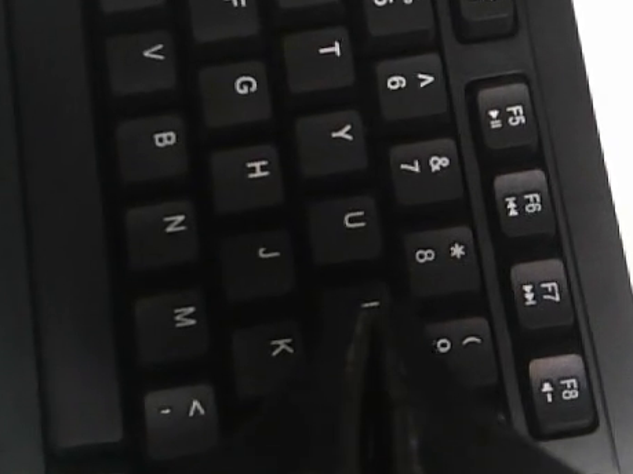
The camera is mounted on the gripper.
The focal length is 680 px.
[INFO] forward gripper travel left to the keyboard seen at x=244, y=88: 48 millimetres
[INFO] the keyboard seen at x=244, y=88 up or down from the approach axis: up
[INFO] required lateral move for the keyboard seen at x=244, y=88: left
